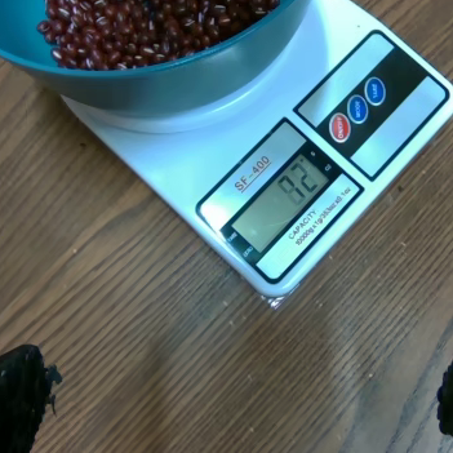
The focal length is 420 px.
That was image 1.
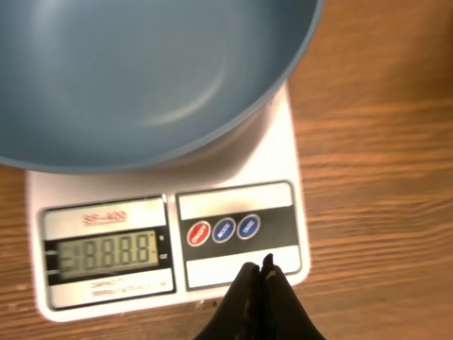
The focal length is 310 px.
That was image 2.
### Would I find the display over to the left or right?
left

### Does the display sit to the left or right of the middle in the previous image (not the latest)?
right

